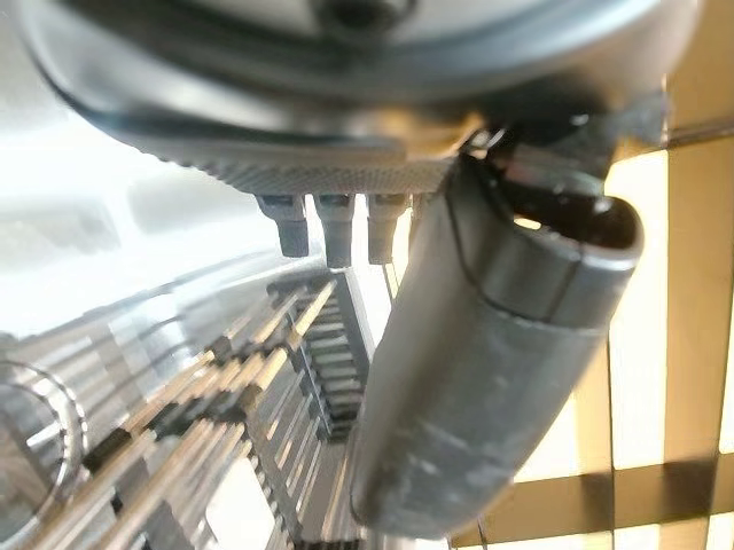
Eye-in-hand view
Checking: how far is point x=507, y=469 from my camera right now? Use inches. 2.2 in.
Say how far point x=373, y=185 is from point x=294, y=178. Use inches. 0.7 in.
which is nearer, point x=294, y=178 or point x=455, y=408 Point x=455, y=408.
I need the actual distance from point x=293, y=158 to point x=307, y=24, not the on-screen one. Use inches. 0.9 in.
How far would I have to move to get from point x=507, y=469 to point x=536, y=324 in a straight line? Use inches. 1.1 in.
